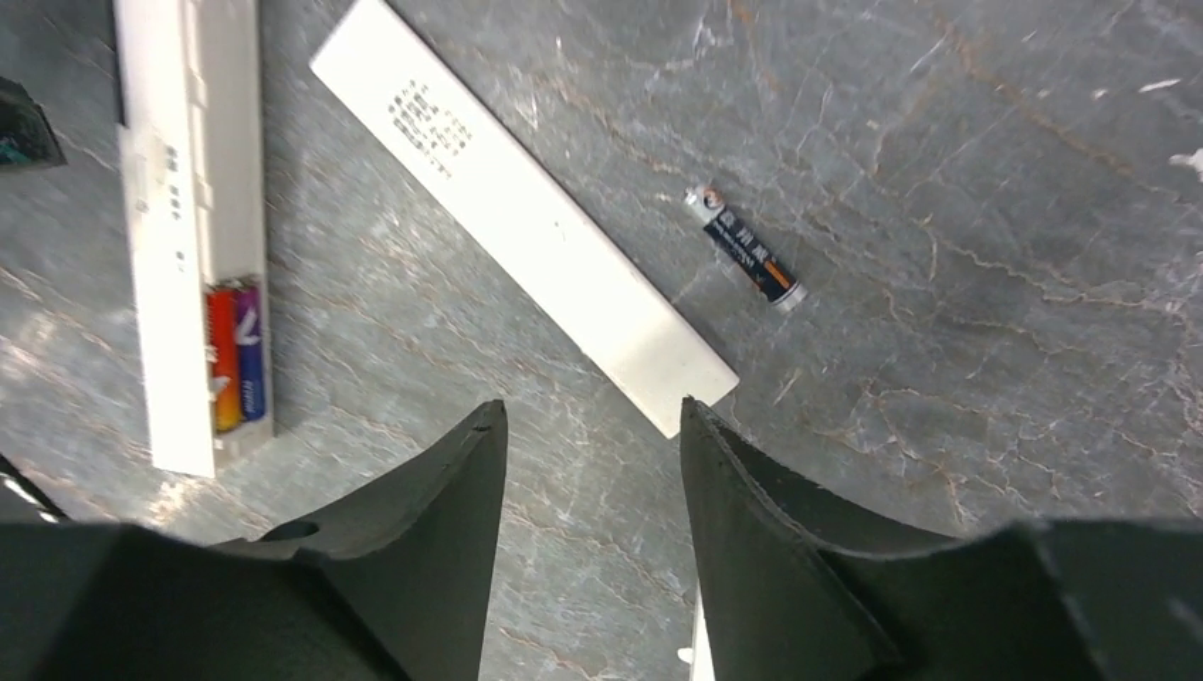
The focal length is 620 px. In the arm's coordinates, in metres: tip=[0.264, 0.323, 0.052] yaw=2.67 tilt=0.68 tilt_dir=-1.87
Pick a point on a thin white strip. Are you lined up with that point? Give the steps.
Thin white strip: at (403, 92)
Going straight down, the gripper lands at: (610, 371)
Offset right in the picture ≈ -0.058 m
Offset up in the picture ≈ 0.080 m
Picture right, in the arm's axes = (cos(yaw), sin(yaw)) = (cos(2.67), sin(2.67)) = (-0.891, 0.454)
Picture up, in the arm's axes = (-sin(yaw), cos(yaw)) = (-0.454, -0.891)
Move = offset right × picture right + offset up × picture up = -0.058 × (-0.891, 0.454) + 0.080 × (-0.454, -0.891) = (0.015, -0.098) m
Target = tip + move = (0.264, 0.323) + (0.015, -0.098) = (0.279, 0.225) m
Distance to move = √(0.015² + (-0.098)²) = 0.099 m
Lined up (within 0.02 m)? 0.099 ≥ 0.02, so no
